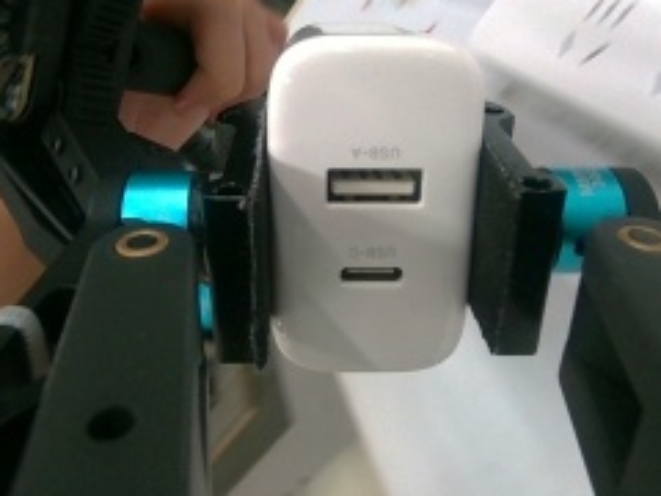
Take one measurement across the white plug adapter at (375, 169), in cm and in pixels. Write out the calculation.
Physical span ≈ 5.6 cm
Edge pixels: (375, 31), (375, 370)
Span in pixels = 370 − 31 = 339 px
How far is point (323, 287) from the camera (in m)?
0.099
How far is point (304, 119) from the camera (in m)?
0.089
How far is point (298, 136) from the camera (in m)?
0.090
